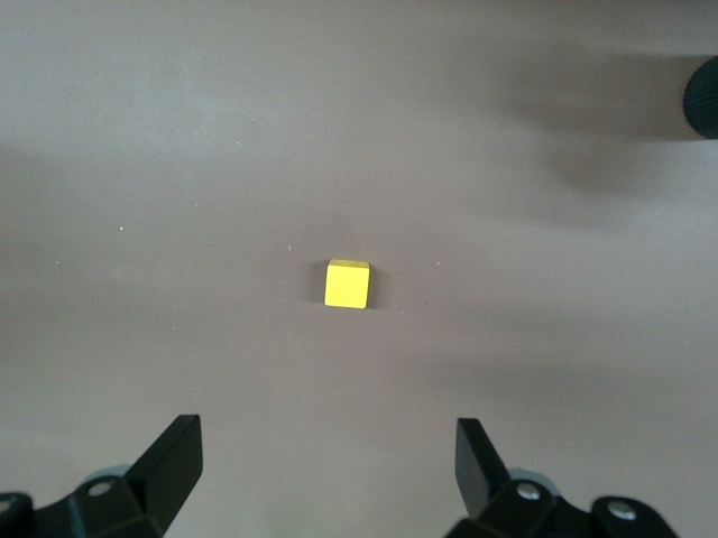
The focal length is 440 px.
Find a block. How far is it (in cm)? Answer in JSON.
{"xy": [348, 275], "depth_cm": 51.5}
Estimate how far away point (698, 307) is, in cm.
55.7
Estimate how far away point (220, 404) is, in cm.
60.8
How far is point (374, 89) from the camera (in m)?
0.522
